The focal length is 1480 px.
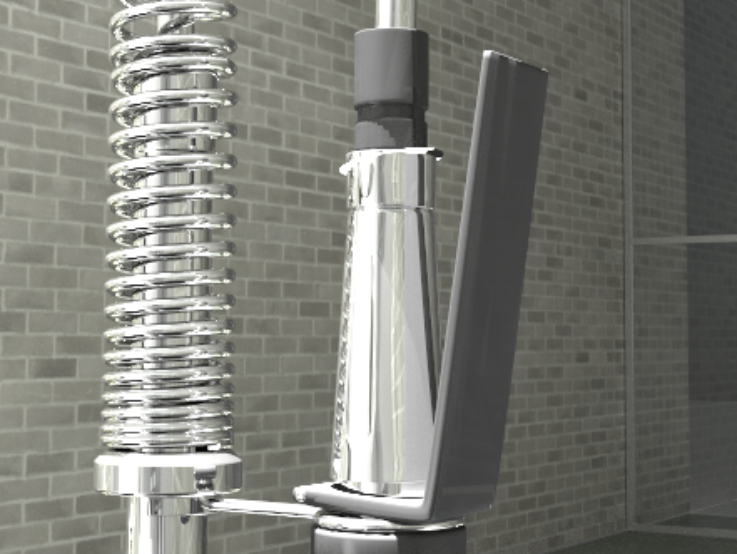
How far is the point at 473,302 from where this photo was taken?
0.32m

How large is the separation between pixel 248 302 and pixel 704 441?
4.49 m

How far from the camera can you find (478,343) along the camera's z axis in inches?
12.7

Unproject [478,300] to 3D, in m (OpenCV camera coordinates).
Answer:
(0.02, 0.01, 0.32)

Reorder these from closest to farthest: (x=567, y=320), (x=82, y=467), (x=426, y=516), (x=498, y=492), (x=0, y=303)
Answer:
1. (x=426, y=516)
2. (x=0, y=303)
3. (x=82, y=467)
4. (x=498, y=492)
5. (x=567, y=320)

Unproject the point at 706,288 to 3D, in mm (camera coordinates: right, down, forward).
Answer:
(2306, 78, 10107)

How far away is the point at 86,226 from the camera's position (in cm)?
585

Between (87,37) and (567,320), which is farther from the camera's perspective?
(567,320)

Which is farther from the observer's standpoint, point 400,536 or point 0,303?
point 0,303

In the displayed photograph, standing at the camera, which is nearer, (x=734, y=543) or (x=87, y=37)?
(x=87, y=37)

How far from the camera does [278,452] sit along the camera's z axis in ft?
22.7

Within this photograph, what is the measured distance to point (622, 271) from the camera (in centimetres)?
1041

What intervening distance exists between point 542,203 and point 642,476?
2.23 m

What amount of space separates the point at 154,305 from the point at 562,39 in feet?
31.2

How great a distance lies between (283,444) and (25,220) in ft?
6.27

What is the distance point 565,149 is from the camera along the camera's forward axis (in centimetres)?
965

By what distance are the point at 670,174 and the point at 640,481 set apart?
213 cm

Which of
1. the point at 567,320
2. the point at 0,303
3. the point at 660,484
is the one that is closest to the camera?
the point at 0,303

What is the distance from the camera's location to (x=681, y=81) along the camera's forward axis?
33.6 ft

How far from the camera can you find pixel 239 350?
21.9 ft

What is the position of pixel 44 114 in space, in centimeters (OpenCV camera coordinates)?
(-124, -62, 566)

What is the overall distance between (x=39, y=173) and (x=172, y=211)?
5.42m

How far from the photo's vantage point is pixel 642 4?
1043 cm
